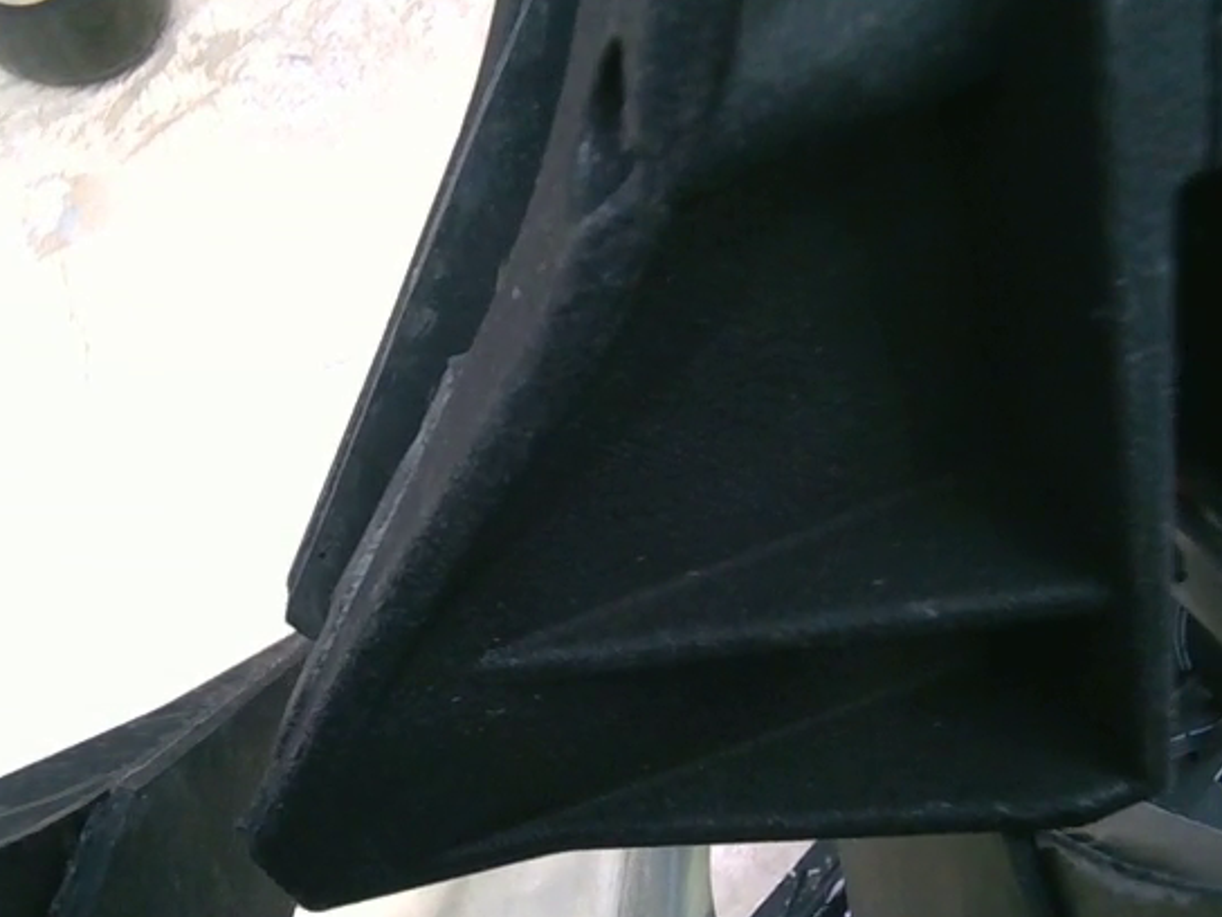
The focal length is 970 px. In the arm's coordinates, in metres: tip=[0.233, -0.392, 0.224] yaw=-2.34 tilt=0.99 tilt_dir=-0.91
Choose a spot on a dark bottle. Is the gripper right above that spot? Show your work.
Dark bottle: at (61, 10)
Spot straight below the gripper: (578, 652)
Gap right in the image: about -0.137 m
Gap up in the image: about 0.188 m
Image right, in the arm's axes = (cos(yaw), sin(yaw)) = (cos(-2.34), sin(-2.34)) = (-0.696, -0.718)
Image up, in the arm's axes = (-sin(yaw), cos(yaw)) = (0.718, -0.696)
Move = gap right * image right + gap up * image up = -0.137 * (-0.696, -0.718) + 0.188 * (0.718, -0.696) = (0.230, -0.032) m
Goal = tip + move = (0.233, -0.392) + (0.230, -0.032) = (0.463, -0.424) m
Length of the move = sqrt(0.230^2 + (-0.032)^2) = 0.232 m
Lined up (within 0.02 m)? 0.232 >= 0.02, so no
